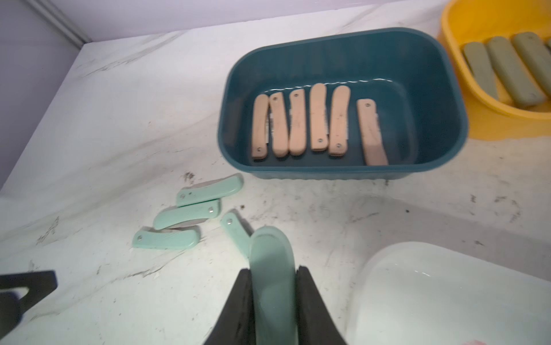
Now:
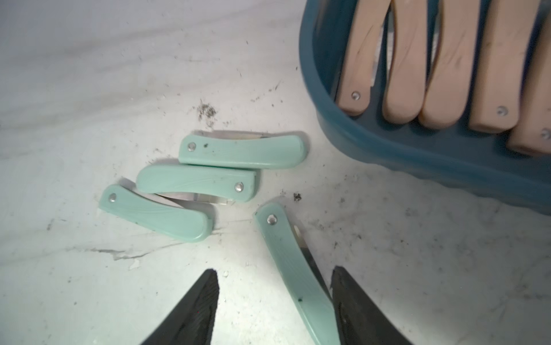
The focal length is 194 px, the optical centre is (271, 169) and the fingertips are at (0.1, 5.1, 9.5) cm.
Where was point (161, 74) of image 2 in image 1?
[161, 162]
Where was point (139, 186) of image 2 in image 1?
[155, 227]
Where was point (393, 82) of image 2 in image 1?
[274, 140]
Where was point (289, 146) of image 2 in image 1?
[233, 181]
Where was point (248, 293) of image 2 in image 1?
[224, 267]
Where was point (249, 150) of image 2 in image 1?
[213, 189]
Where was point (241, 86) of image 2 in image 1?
[205, 158]
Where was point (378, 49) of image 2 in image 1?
[266, 126]
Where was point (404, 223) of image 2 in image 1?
[295, 204]
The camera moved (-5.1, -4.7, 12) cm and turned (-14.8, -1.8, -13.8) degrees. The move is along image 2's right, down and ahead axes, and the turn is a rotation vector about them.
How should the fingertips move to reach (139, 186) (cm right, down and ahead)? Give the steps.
Match in image 1: (155, 227)
Lens distortion: small, but non-square pixels can throw off triangulation
Estimated depth ≈ 15.1 cm
Right of the camera = (x - centre x) · depth / focal length = (139 - 271) · 15.1 / 194 = -10.3 cm
Down from the camera = (y - centre y) · depth / focal length = (186 - 169) · 15.1 / 194 = 1.3 cm
Offset = (right, down, depth) - fingertips = (-10.3, 1.3, 15.1) - (0.1, 5.1, 9.5) = (-10.4, -3.8, 5.6) cm
Is that point where the fingertips would close? no
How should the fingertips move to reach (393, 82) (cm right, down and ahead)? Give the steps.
Match in image 1: (274, 140)
Lens distortion: small
Corrected for the turn = (274, 140) rotated by (14.8, 1.8, 13.8) degrees = (294, 88)
Parallax in x = 294 - 393 = -99 px
Pixels from centre = 294 - 271 = 23 px
Depth = (focal length · move right - pixels from centre · move ahead) / parallax = (194 · (-5.1) - 23 · 12) / (-99) = (-989.4 - 276) / (-99) = -1265.4 / (-99) = 12.8 cm
Right of the camera ≈ 8.1 cm
Down from the camera ≈ -5.3 cm
Offset = (right, down, depth) - fingertips = (8.1, -5.3, 12.8) - (0.1, 5.1, 9.5) = (8.0, -10.4, 3.3) cm
Is that point where the fingertips would close? no
